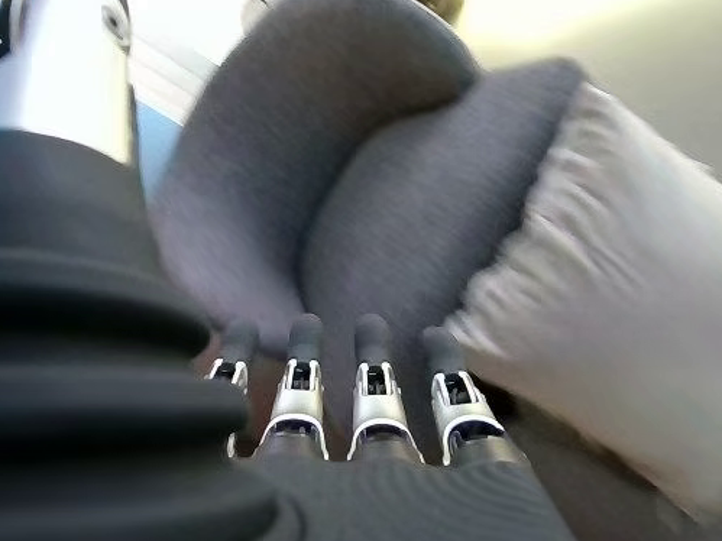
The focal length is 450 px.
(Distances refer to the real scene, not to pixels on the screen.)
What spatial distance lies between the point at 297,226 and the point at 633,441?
743 millimetres

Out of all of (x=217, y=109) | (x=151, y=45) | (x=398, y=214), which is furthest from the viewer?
(x=151, y=45)

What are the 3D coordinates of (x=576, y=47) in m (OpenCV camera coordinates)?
(0.535, -0.564, 1.164)

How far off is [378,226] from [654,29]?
763 mm

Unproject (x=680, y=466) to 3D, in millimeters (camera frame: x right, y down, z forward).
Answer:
(366, 224, 583)

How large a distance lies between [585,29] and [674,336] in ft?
3.12

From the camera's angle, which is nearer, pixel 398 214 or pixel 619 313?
pixel 619 313

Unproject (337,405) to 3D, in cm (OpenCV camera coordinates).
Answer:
(-3.6, 19.4, 66.1)

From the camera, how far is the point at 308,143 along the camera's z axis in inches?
41.01

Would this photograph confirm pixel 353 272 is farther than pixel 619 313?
Yes

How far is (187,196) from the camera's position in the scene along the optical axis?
3.201 feet

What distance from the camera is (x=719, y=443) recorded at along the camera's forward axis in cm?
56.0

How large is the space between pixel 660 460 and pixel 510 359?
211 mm

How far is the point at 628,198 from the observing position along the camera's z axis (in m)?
0.53

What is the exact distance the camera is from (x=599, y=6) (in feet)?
3.81

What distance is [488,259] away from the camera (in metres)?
0.63

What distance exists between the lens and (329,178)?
108.0cm

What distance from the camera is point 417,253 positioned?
66.0cm

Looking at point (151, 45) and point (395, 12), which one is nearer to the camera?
point (395, 12)

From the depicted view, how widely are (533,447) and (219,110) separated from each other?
0.94 m

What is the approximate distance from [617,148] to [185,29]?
1771mm

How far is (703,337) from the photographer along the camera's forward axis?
53.5 centimetres

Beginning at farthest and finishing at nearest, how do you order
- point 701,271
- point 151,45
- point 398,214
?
point 151,45
point 398,214
point 701,271
